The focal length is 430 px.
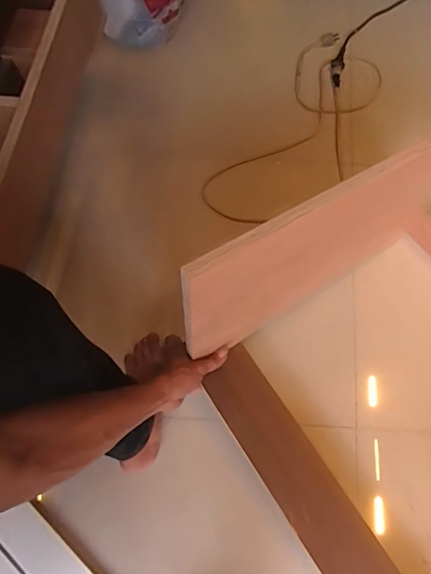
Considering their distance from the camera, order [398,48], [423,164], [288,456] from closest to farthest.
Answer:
[423,164] < [288,456] < [398,48]

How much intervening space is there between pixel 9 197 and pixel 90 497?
509 millimetres

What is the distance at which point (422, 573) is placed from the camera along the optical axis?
2.199 feet

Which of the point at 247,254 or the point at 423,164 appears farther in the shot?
the point at 423,164

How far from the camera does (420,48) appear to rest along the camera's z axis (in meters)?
1.085

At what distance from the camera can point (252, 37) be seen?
48.37 inches

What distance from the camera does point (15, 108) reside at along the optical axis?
2.359 feet

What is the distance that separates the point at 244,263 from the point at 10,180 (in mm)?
415

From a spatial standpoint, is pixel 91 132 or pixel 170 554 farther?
pixel 91 132

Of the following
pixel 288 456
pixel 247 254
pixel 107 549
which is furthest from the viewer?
pixel 107 549

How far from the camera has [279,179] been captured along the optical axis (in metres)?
1.026

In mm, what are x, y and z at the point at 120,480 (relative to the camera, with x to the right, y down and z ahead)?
(-159, 338, 785)

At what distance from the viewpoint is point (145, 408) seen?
1.914 feet

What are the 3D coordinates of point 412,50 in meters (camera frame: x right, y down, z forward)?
(0.527, -0.629, 1.095)

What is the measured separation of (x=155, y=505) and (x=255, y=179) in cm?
71.1

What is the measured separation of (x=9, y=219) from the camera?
2.395 ft

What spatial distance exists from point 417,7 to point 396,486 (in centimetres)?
123.2

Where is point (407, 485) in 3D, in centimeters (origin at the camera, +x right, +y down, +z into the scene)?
(34.3, 35.3, 72.7)

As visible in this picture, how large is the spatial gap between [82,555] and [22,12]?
3.367 feet

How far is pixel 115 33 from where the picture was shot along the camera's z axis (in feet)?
3.613

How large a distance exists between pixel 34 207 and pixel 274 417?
537 millimetres

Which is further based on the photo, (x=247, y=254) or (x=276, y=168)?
(x=276, y=168)

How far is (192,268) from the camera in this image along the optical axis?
47.1cm
